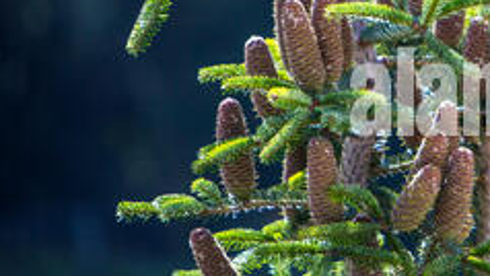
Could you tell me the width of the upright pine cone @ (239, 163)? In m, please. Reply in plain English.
Looks like 0.04 m.
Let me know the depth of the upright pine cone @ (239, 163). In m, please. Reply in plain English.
It's roughly 2.14 m from the lens.
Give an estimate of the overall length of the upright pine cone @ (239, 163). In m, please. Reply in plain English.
0.13 m.
